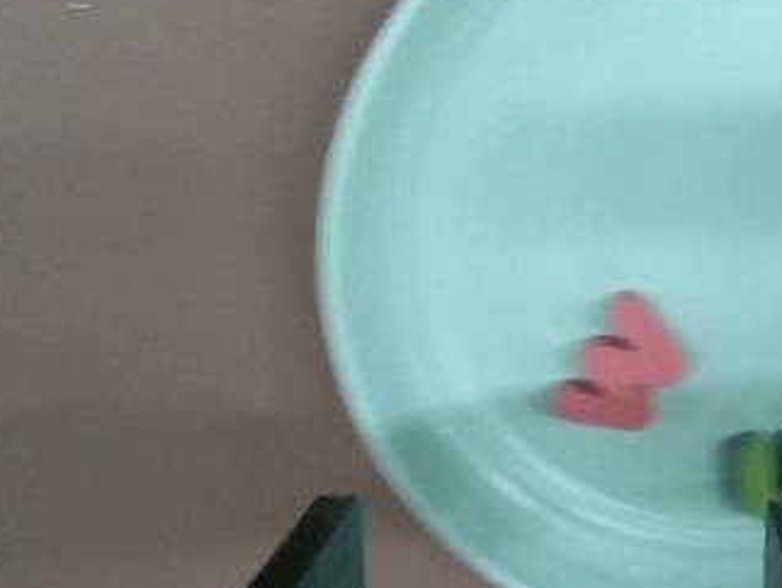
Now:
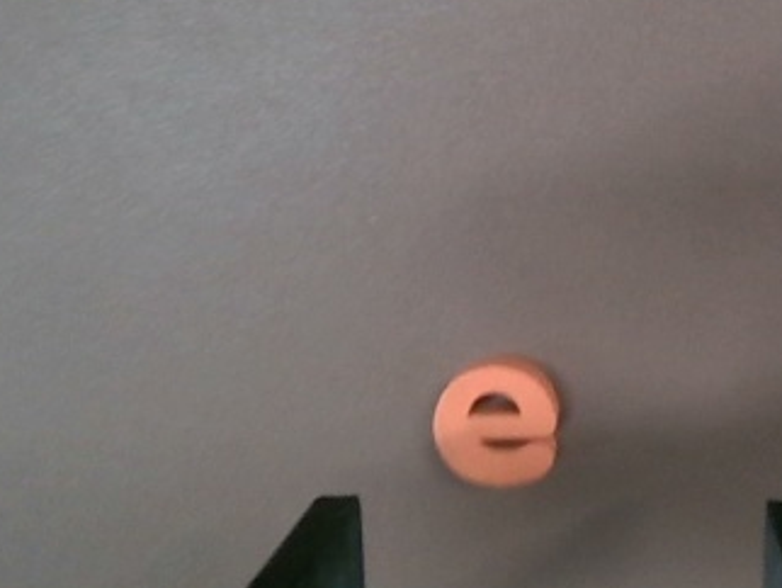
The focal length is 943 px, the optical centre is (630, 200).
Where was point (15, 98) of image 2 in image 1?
out of view
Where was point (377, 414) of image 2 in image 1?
out of view
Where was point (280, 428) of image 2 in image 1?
out of view
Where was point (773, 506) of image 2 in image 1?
on the gripper
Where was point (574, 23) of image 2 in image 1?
out of view
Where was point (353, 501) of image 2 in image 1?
on the gripper
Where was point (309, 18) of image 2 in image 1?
out of view
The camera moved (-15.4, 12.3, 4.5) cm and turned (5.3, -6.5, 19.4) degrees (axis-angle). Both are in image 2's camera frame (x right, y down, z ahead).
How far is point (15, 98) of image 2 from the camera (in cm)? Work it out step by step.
In image 1: out of view, so can't triangulate
Depth by eye: about 19.1 cm
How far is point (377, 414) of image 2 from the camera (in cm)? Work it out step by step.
In image 1: out of view, so can't triangulate
Depth by eye: about 19.9 cm
